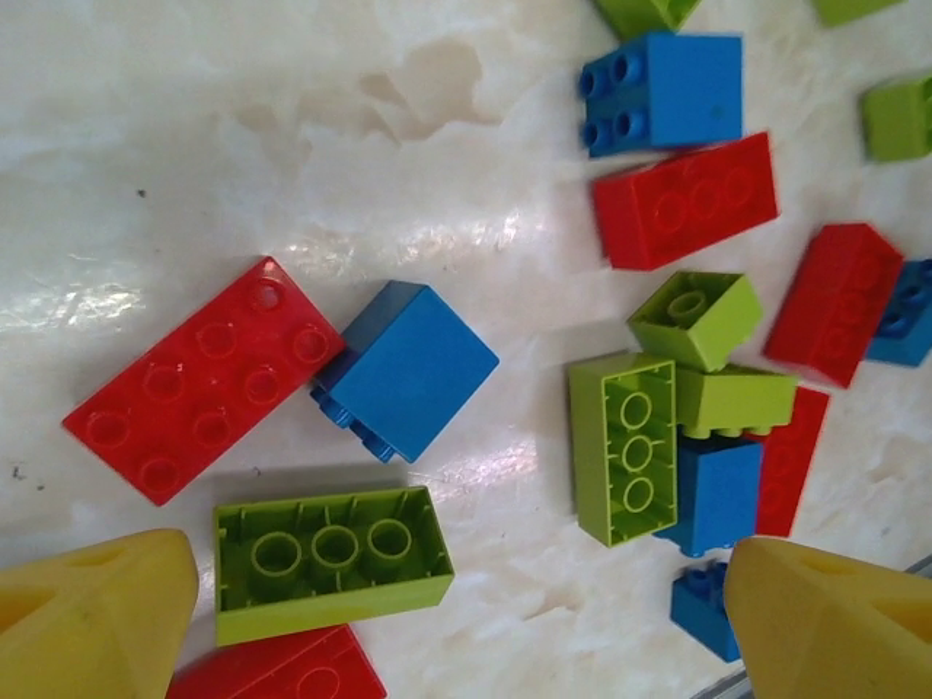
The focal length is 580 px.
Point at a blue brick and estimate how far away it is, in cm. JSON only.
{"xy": [667, 91], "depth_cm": 17.1}
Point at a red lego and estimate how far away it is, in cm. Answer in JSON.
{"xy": [179, 407], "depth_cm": 14.2}
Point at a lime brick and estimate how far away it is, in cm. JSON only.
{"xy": [622, 393], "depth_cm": 19.9}
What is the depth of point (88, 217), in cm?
14.4
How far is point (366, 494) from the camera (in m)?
0.175
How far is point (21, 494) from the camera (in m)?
0.148
